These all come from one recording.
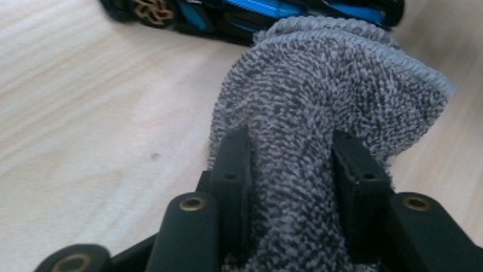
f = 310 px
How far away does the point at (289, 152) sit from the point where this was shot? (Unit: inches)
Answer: Approximately 3.0 inches
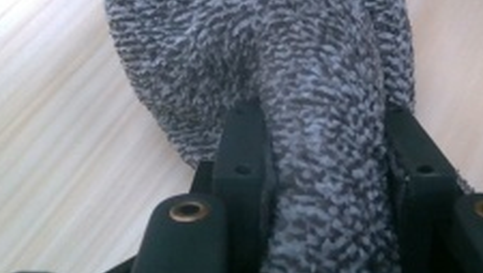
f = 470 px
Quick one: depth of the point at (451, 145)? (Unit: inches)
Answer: Approximately 5.8 inches
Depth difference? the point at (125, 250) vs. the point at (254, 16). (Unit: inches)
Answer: Approximately 2.2 inches
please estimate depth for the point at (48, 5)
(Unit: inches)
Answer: Approximately 6.9 inches
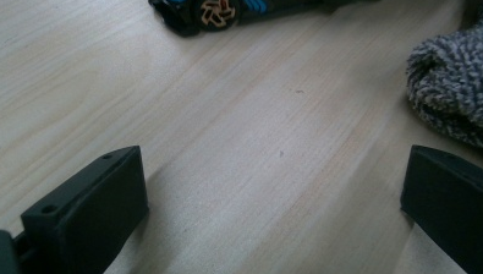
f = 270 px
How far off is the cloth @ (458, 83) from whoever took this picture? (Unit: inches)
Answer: Approximately 3.1 inches
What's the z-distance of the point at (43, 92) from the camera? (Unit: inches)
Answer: Approximately 4.8 inches
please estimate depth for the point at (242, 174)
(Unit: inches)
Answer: Approximately 4.1 inches
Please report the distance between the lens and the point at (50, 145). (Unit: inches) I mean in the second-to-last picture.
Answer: Approximately 6.1 inches
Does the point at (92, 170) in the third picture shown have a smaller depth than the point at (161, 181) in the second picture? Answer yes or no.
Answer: Yes
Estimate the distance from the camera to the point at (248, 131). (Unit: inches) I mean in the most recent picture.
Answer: Approximately 4.4 inches
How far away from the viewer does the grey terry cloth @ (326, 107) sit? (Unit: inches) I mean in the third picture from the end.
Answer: Approximately 3.3 inches
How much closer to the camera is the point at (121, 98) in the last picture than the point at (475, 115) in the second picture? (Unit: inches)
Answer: 1.2 inches
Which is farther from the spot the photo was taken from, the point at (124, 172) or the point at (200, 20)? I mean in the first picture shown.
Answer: The point at (200, 20)
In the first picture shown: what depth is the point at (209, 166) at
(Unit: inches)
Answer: Approximately 5.0 inches
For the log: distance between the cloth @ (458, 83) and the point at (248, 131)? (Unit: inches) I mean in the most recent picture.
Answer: Approximately 2.8 inches
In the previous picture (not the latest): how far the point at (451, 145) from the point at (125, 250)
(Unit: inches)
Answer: Approximately 4.2 inches
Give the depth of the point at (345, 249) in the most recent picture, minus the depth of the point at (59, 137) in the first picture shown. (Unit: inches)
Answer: -1.2 inches
